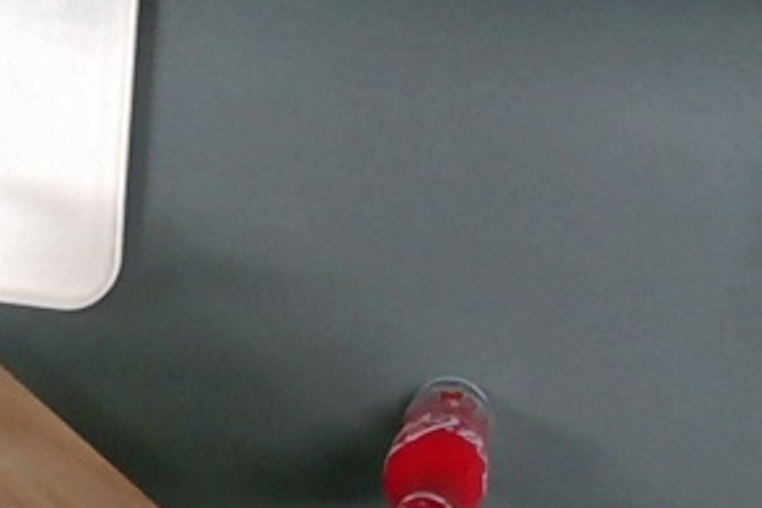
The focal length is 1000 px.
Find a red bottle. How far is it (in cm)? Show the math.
Position in the image: (436, 457)
Edges: (384, 473), (488, 473)
Apparent size = 488 - 384 = 104 px
Physical size ≈ 5.2 cm
Depth = focal length * physical size / apparent size = 1000 * 5.2 / 104 = 50.0 cm
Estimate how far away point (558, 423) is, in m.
0.613
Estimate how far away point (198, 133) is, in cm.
60.5
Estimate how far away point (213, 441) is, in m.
0.628
